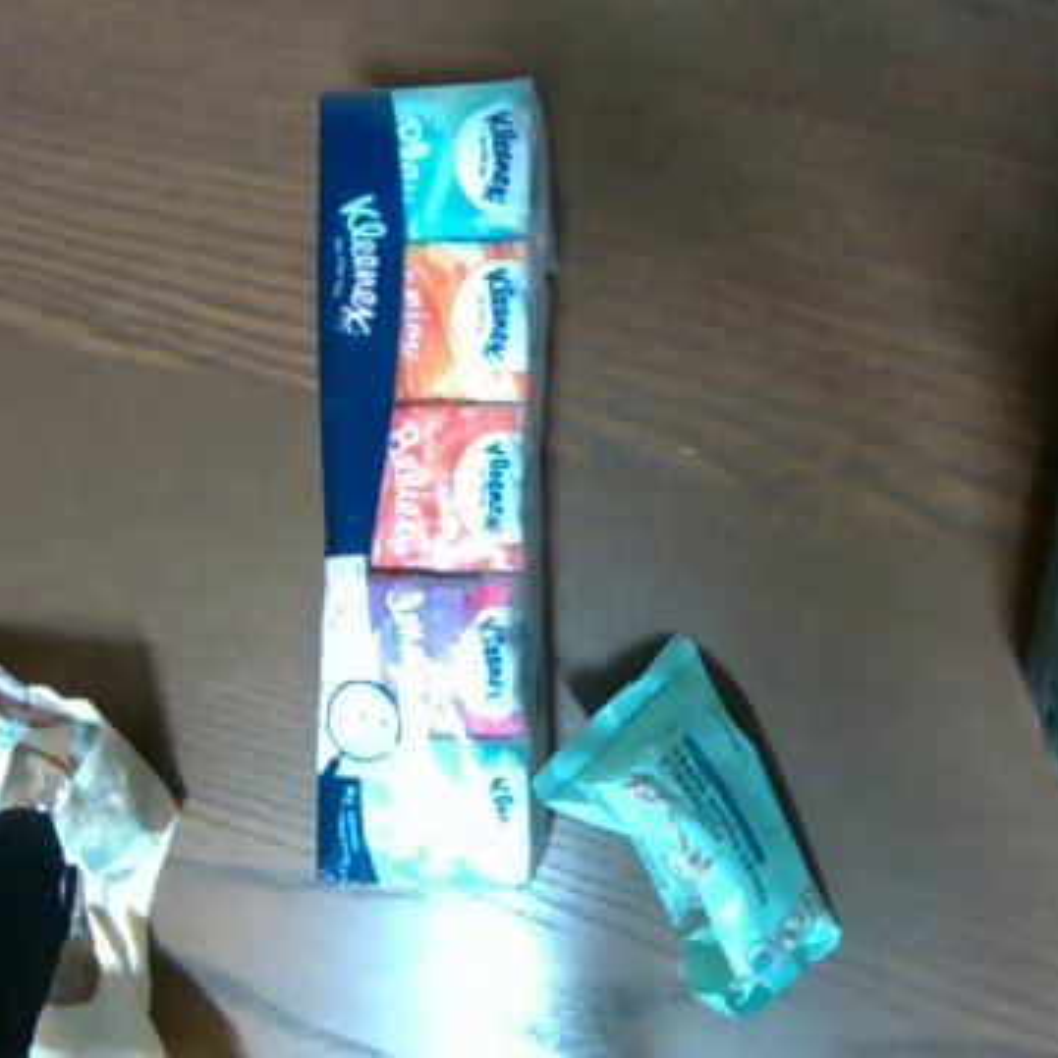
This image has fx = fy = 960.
1. Vertically in the image, from the Kleenex tissue pack @ (437, 216) to the teal pouch @ (661, 776): up or down?
down
2. Locate the Kleenex tissue pack @ (437, 216) first; is the teal pouch @ (661, 776) on its left or right side in the image?
right
3. Can you confirm whether the Kleenex tissue pack @ (437, 216) is narrower than 200 mm? Write 1 for yes and 0 for no.
1
